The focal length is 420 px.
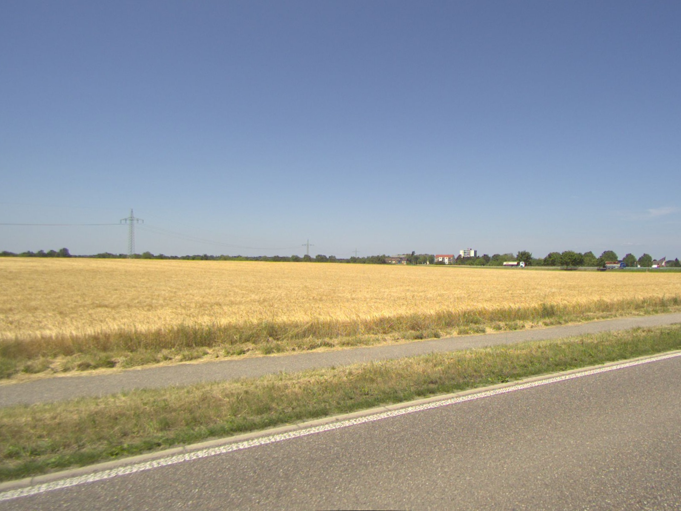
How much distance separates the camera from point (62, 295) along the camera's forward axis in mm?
18482

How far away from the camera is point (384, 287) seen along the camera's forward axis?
27285mm

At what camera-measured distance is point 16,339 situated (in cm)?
895

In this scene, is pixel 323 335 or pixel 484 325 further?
pixel 484 325

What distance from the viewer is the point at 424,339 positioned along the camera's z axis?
1068cm

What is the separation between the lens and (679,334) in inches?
330

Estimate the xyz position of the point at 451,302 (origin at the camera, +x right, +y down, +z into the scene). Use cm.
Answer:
(390, 161, 1450)

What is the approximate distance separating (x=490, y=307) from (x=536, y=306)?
2.93m

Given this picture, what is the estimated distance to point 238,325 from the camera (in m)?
11.1

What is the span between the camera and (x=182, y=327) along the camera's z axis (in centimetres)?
1056

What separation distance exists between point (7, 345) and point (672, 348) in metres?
12.7

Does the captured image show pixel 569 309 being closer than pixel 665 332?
No

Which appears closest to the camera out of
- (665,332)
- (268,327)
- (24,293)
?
(665,332)

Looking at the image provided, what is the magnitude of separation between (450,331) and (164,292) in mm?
15025

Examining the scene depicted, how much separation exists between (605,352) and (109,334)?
10.1 meters

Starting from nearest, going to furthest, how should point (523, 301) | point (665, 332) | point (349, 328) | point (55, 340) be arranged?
point (665, 332), point (55, 340), point (349, 328), point (523, 301)

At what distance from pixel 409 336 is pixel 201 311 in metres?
6.01

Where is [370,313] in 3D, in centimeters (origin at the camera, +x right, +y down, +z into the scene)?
(92, 172, 1284)

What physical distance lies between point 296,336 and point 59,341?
5.20 m

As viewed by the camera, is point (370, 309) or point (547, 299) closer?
point (370, 309)

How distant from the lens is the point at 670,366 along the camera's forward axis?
5926 millimetres

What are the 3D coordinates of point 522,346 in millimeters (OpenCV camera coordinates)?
(3332, 1606, 7487)

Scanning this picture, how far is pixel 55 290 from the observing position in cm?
2130
